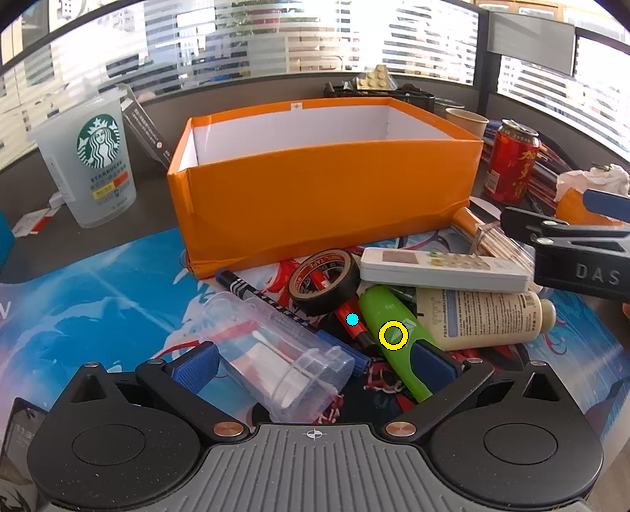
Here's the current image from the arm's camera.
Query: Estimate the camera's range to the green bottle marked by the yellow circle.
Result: roughly 0.190 metres
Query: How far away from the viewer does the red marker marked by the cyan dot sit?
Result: roughly 0.199 metres
